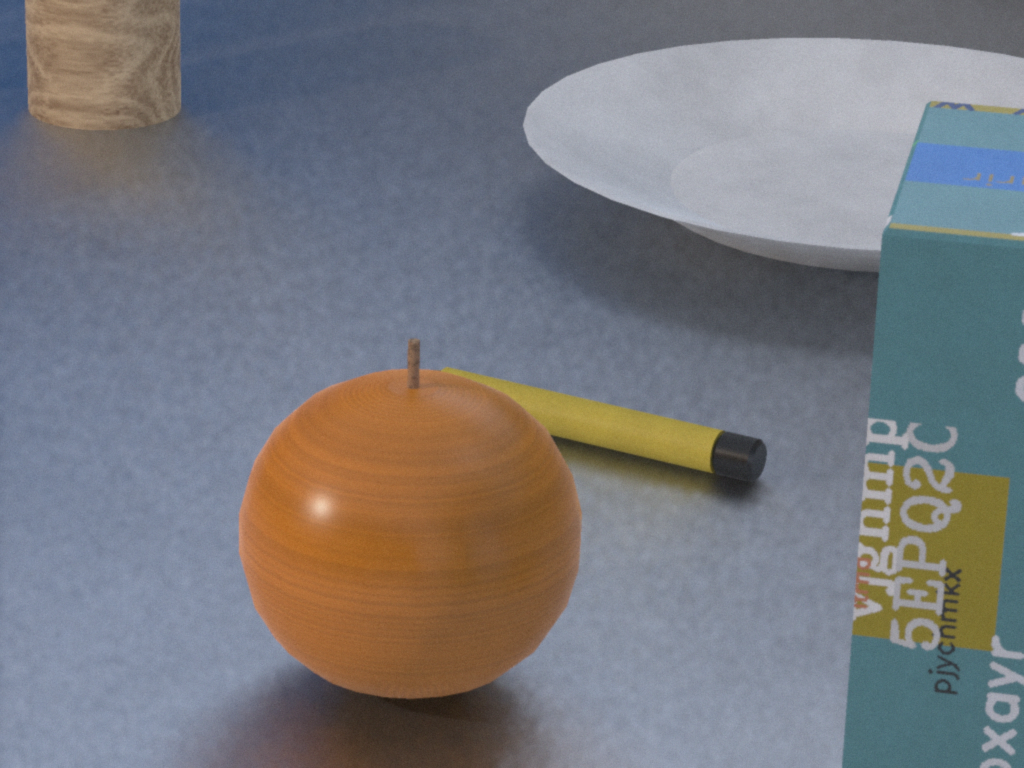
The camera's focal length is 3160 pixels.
**Question:** What is the distance between the camera and the spot at pixel 54,420? No need to be exact. Reply in plain English.
**Answer:** Seen from the camera, the spot at pixel 54,420 lies at a depth of 0.80 metres.

**Question:** How far from the camera would you say the spot at pixel 482,430 is? No need to be exact. Reply in plain English.
**Answer:** The spot at pixel 482,430 sits 0.64 metres from the camera.

**Question:** For this image, determine the depth of the pen at 635,430. No need to be exact. Reply in plain English.
**Answer:** The range from the camera to the pen at 635,430 is 0.78 metres.

**Question:** Checking: how far is the spot at pixel 736,507 from my camera right now? No need to be exact. Reply in plain English.
**Answer:** In camera coordinates, the spot at pixel 736,507 has a depth of 0.76 metres.

**Question:** Depth estimate for the spot at pixel 501,444, please. No need to be exact. Reply in plain English.
**Answer:** The scene depth at the spot at pixel 501,444 is 0.64 metres.

**Question:** Work out how far the spot at pixel 736,507 is from the pen at 635,430. No need to be exact. Reply in plain English.
**Answer:** From the spot at pixel 736,507 to the pen at 635,430 it is 0.04 metres.

**Question:** What's the camera's distance to the spot at pixel 437,573? No need to be exact. Reply in plain English.
**Answer:** The distance from the camera to the spot at pixel 437,573 is 0.63 metres.

**Question:** camera to the spot at pixel 438,725 longer than camera to the spot at pixel 922,452? Answer yes or no.
**Answer:** yes

